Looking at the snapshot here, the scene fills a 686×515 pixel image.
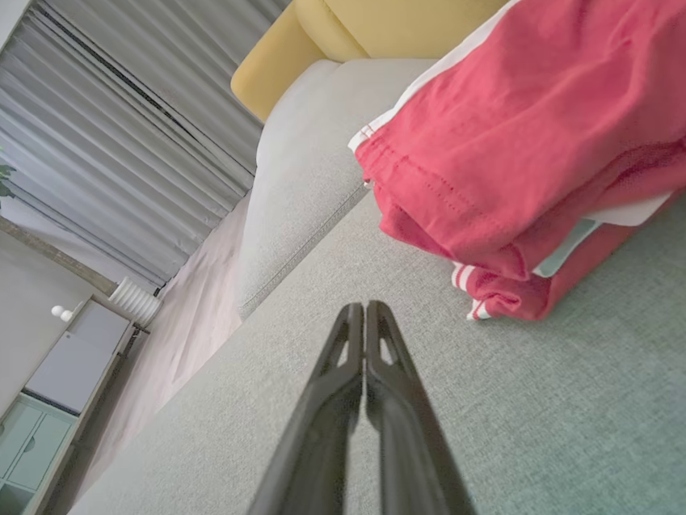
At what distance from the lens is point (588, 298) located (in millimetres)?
159

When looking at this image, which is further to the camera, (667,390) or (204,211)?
(204,211)

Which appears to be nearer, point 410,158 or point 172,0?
point 410,158

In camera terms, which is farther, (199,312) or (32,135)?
(32,135)

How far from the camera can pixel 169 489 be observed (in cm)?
31.3

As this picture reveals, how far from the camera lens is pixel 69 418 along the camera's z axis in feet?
6.92

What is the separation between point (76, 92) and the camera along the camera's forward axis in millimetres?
3262

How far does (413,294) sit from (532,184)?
0.12 meters

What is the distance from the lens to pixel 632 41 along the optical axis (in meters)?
0.17

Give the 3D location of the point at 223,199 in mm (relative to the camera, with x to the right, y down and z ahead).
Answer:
(-1089, -527, 3737)

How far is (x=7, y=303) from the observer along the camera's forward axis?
2684 millimetres

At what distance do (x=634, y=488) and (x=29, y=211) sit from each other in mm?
4373

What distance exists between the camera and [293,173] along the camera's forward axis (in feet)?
2.58

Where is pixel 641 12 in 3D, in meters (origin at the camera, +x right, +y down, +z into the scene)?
(0.123, -0.102, 0.161)

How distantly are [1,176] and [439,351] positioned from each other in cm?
366.2

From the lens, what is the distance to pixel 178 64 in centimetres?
327.1

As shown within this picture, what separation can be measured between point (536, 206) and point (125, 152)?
3.95 m

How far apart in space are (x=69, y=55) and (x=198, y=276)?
6.465 ft

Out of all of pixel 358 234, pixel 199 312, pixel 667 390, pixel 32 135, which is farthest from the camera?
pixel 32 135

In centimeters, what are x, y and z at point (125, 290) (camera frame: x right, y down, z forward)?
(-171.7, 26.6, 320.6)

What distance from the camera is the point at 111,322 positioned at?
281.7 cm

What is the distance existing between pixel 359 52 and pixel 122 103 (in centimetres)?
260.7

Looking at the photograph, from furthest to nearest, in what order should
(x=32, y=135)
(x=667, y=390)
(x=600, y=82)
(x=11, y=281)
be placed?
(x=32, y=135) → (x=11, y=281) → (x=600, y=82) → (x=667, y=390)
